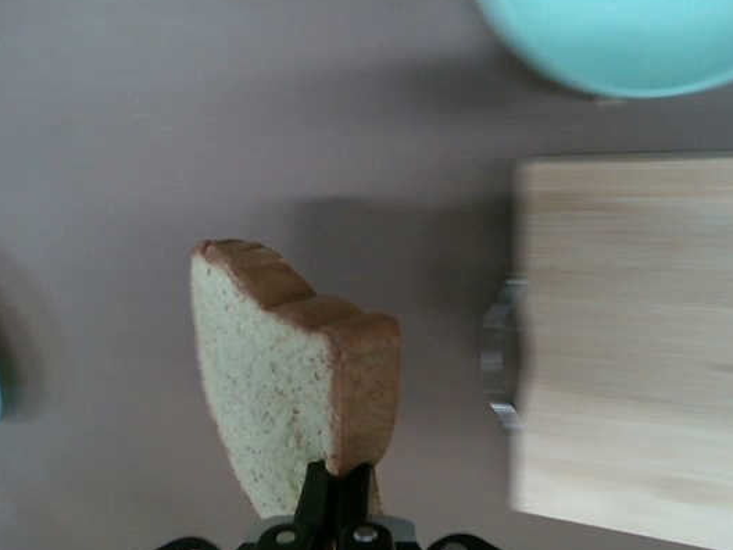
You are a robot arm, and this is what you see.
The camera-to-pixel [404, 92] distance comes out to 28.4 cm.
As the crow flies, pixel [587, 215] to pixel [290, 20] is 18.6 cm.
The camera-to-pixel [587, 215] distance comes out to 26.7 cm.
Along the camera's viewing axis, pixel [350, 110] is 29.9 cm out.
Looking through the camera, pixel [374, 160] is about 30.6 cm away.
